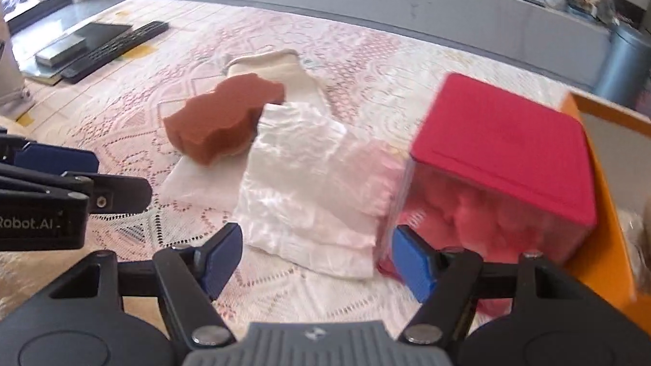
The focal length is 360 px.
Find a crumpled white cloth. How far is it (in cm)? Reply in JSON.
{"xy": [310, 187], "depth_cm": 26.0}
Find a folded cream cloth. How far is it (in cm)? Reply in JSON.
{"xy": [271, 68], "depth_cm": 42.9}
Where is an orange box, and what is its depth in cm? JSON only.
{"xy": [614, 235], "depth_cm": 14.9}
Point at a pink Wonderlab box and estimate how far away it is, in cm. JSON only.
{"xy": [503, 167], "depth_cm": 18.1}
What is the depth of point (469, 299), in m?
0.072
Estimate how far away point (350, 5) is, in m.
1.700
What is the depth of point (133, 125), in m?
0.371
